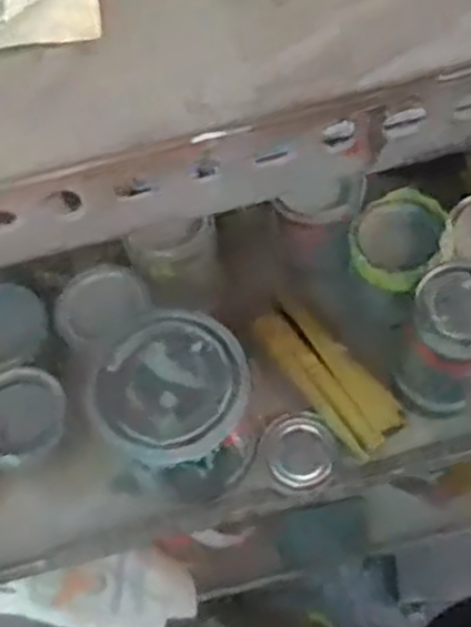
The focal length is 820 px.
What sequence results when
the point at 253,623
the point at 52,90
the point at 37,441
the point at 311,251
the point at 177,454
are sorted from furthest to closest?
the point at 253,623 → the point at 311,251 → the point at 37,441 → the point at 177,454 → the point at 52,90

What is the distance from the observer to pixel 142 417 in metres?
0.530

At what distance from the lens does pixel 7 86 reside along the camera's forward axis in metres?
0.256

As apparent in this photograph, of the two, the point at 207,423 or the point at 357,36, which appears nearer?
the point at 357,36

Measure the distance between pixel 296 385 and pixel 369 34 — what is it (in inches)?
16.23

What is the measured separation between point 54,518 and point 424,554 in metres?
0.899

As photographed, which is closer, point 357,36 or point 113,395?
point 357,36

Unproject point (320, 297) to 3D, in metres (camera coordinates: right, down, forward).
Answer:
(0.069, -0.013, 0.665)

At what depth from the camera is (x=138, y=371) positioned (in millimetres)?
542

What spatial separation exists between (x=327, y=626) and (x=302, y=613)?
4.8 centimetres

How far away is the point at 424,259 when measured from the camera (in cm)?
59.9

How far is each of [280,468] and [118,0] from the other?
17.15 inches

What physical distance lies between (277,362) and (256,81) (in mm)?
412

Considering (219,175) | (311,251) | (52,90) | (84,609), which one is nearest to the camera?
(219,175)

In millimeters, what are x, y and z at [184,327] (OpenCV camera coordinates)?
(-34, 10, 548)

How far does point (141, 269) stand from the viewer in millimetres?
636

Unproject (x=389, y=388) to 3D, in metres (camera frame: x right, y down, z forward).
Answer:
(0.120, 0.059, 0.645)

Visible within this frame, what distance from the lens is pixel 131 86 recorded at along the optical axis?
9.80 inches

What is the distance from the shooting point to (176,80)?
0.812 feet

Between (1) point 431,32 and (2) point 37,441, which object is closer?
(1) point 431,32

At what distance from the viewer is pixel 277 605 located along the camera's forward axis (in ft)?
4.317

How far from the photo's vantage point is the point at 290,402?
63.8 cm

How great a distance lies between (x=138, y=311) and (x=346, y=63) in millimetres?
417
